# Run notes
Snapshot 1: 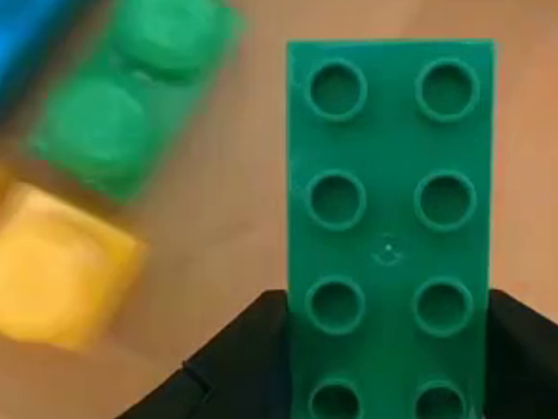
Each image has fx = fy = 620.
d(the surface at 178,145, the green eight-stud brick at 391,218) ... 112 millimeters
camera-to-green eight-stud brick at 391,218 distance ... 92 millimeters
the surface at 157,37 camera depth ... 152 millimeters
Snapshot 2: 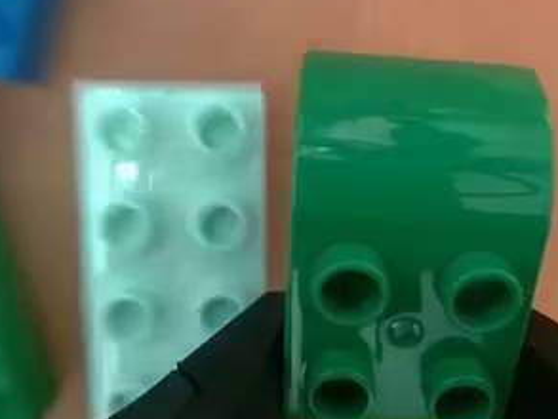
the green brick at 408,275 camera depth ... 73 millimeters
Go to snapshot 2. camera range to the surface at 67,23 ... 109 millimeters
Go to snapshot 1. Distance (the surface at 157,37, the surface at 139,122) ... 21 millimeters
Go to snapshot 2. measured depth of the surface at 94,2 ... 109 millimeters
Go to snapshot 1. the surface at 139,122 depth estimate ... 154 millimeters
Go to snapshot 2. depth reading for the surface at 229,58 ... 112 millimeters
